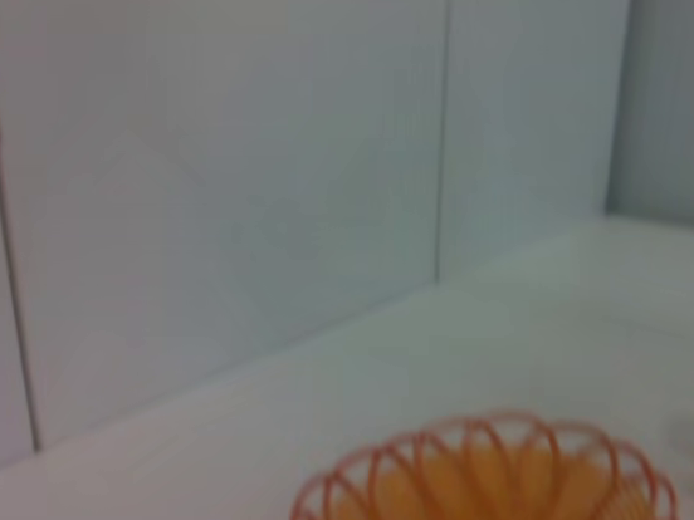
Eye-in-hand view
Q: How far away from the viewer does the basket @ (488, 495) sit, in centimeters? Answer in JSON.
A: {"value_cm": 35.2}
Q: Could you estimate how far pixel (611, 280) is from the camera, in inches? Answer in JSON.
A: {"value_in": 27.7}
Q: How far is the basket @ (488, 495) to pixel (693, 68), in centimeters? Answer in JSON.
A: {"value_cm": 67.5}
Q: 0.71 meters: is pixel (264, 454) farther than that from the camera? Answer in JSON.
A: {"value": false}
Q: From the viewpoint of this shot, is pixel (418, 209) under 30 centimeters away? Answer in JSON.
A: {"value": false}
